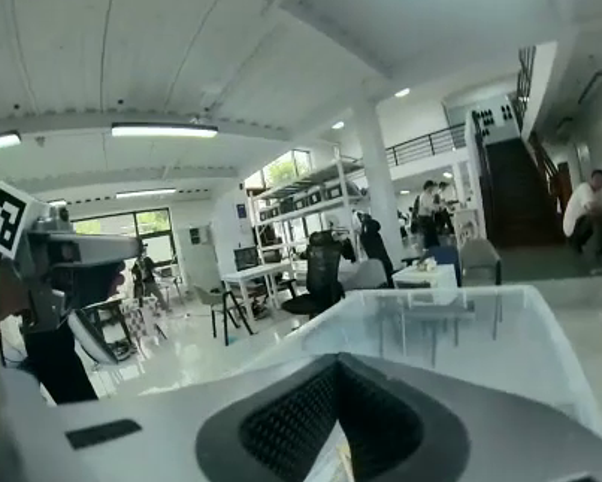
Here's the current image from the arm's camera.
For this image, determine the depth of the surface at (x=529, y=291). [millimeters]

303 mm

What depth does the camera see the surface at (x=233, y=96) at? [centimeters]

240.8 cm

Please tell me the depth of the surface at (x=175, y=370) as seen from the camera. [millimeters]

2133 mm

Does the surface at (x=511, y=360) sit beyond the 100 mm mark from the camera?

Yes

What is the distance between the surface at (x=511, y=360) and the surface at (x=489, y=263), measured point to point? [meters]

1.625 m

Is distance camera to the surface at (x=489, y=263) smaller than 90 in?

Yes

